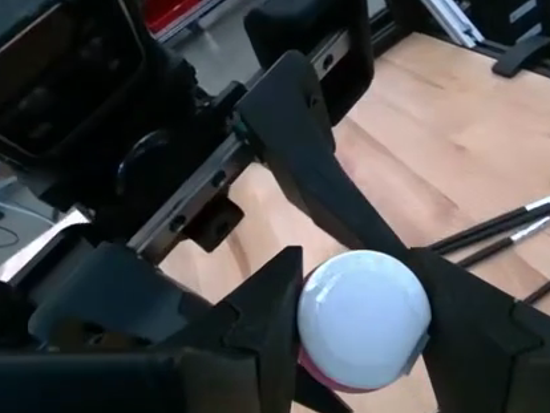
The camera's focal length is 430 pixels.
Looking at the white cap seen at [363, 310], how wide is it? Reply in plain English.

Measured across, the white cap seen at [363, 310] comes to 2.6 cm.

